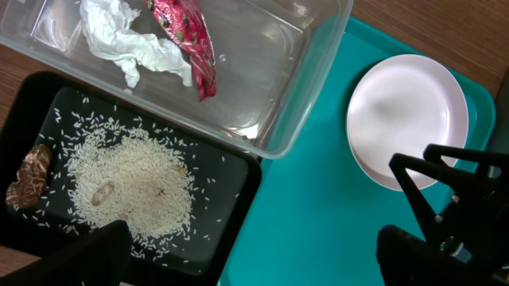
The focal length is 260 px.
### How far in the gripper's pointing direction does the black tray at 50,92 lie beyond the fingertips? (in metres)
0.218 m

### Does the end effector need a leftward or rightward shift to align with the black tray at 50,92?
Left

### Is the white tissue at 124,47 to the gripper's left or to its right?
Left

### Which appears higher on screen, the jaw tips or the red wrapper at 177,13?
The red wrapper at 177,13

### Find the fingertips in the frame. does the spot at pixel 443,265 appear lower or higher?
Lower

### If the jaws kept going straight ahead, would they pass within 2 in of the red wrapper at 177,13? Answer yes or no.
No

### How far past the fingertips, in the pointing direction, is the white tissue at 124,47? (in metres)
0.217 m

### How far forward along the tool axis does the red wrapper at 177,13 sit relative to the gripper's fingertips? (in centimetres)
24.5 cm

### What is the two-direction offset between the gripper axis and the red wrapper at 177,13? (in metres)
0.086 m left / 0.077 m up

